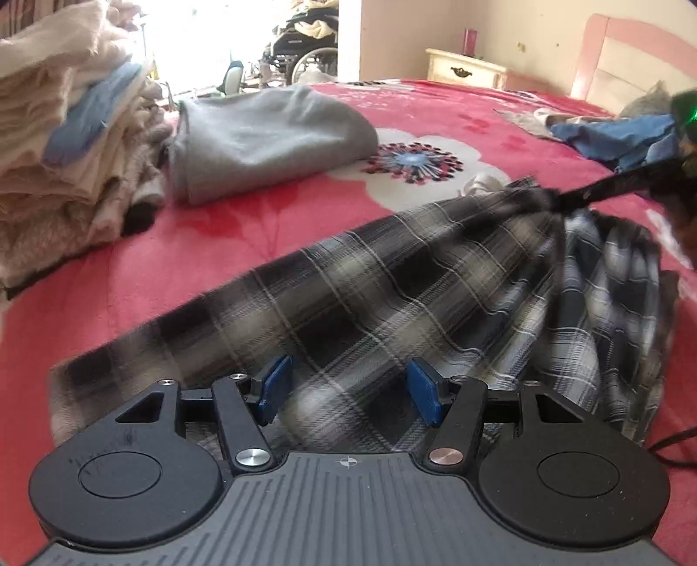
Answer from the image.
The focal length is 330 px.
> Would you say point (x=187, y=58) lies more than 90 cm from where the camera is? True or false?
True.
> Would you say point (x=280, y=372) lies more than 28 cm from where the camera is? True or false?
False.
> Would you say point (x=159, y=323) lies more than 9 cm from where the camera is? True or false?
True.
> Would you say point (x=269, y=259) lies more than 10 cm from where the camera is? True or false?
True.
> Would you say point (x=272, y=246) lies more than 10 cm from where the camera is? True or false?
True.
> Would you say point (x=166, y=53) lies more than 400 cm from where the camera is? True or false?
False.
